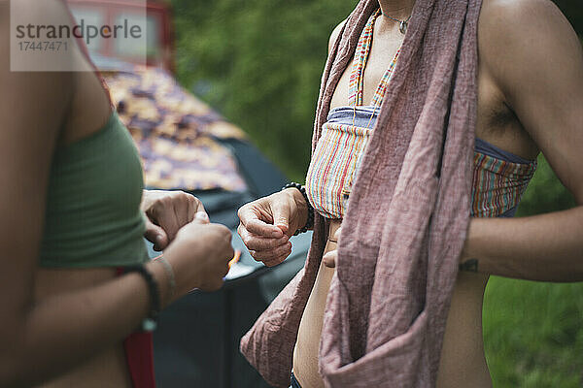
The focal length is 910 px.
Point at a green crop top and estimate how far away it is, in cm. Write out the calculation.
Position in the image: (94, 202)
Edge pixels: (85, 266), (114, 111)
Size in pixels = √((114 − 85)² + (266 − 111)²) = 158 px
Real size ≈ 17.1 cm
Distance from the camera = focal length × real size ÷ size in pixels = 910 × 17.1 ÷ 158 = 98.5 cm
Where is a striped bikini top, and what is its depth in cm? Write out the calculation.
Position in the image: (355, 136)
Edge pixels: (322, 130), (526, 186)
Size in pixels = √((526 − 322)² + (186 − 130)²) = 212 px
Real size ≈ 29.5 cm
Distance from the camera = focal length × real size ÷ size in pixels = 910 × 29.5 ÷ 212 = 126.6 cm
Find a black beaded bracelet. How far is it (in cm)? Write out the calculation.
Position in the image: (153, 297)
Edge pixels: (142, 266), (154, 329)
Size in pixels = √((154 − 142)² + (329 − 266)²) = 64 px
Real size ≈ 7.1 cm
Distance from the camera = focal length × real size ÷ size in pixels = 910 × 7.1 ÷ 64 = 101.0 cm
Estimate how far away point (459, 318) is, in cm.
121.7
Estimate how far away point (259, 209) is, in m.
1.438
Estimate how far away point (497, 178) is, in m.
1.186
